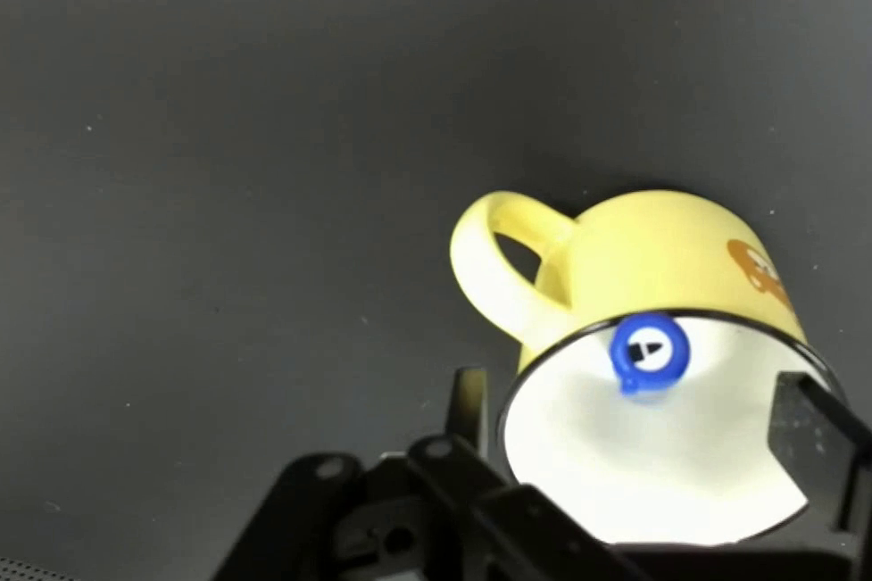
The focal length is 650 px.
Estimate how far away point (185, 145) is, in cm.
23.9
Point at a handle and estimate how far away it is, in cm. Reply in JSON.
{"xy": [523, 311], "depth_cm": 17.9}
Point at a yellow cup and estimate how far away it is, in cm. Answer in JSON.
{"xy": [658, 253], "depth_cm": 18.6}
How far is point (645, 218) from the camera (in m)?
0.21
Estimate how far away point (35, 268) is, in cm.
28.1
